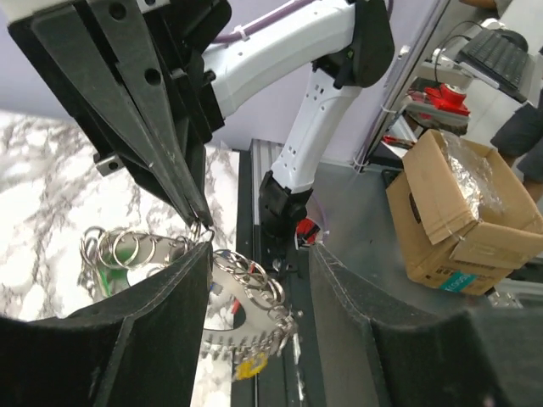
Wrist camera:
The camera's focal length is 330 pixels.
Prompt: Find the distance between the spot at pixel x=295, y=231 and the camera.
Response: 68.6 centimetres

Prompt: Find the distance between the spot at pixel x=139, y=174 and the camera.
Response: 21.2 centimetres

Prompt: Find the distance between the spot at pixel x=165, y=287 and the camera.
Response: 9.2 centimetres

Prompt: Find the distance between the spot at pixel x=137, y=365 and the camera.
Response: 6.7 centimetres

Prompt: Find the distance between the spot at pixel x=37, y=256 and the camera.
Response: 52.1 centimetres

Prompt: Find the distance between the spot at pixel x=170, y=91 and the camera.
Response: 19.7 centimetres

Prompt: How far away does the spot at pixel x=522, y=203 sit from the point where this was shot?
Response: 64.3 centimetres

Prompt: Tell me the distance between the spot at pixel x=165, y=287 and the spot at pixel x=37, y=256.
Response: 55.2 centimetres

